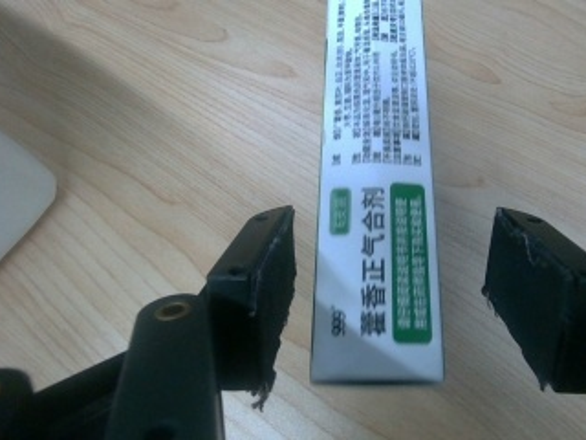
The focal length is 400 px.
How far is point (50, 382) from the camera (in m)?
0.169
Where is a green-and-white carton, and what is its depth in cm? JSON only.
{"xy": [376, 314], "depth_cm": 8.4}
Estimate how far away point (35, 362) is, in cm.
17.2
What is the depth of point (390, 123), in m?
0.099
